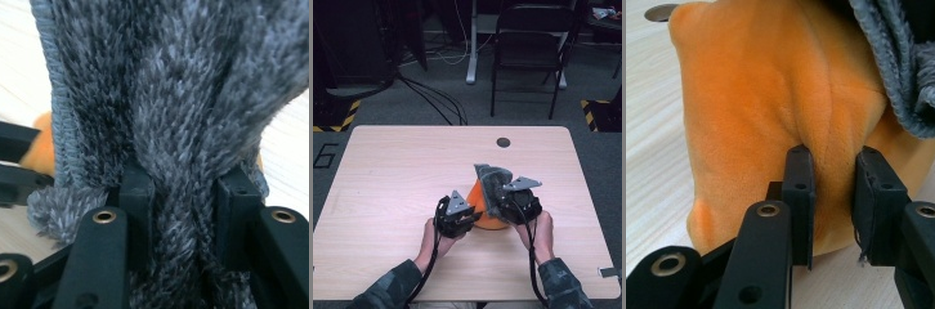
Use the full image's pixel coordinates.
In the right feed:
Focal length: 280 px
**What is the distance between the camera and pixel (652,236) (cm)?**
Roughly 16.9 cm from the viewpoint.

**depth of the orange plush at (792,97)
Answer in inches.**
3.9 in.

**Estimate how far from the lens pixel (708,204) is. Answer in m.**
Close to 0.118 m.

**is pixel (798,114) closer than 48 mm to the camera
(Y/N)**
N

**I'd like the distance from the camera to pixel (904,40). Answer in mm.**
Depth: 94 mm.

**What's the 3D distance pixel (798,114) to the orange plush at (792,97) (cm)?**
It comes to 0.6 cm.

